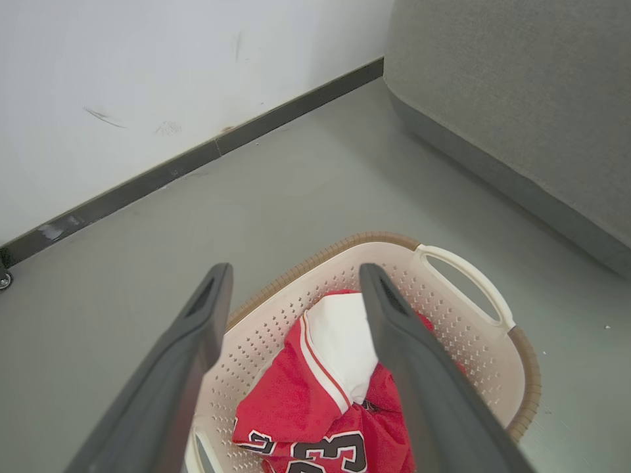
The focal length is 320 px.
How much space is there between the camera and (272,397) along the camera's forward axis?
32.0cm

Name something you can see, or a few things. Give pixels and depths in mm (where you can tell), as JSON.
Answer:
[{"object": "clothing", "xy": [303, 394], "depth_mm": 325}, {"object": "basket", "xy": [474, 283]}, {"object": "white panel", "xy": [342, 342], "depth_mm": 344}]

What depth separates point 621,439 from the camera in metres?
0.37

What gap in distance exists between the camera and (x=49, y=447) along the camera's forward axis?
396 mm

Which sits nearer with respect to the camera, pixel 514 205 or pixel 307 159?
pixel 514 205

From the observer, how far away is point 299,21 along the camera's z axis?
623 mm

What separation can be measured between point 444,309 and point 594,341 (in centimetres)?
26.4

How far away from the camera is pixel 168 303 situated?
51.6 cm

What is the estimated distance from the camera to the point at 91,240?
605 millimetres

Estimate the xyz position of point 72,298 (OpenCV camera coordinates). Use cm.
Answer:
(-43.0, 11.0, 53.2)

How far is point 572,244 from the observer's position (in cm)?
52.6

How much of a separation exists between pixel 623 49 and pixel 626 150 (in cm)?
10.0

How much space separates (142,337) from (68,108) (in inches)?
15.35

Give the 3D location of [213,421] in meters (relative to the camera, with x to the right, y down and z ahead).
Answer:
(-0.101, 0.185, 0.302)

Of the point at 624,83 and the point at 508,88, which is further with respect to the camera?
the point at 508,88

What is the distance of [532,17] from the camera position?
359 mm

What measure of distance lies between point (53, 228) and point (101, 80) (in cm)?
30.6
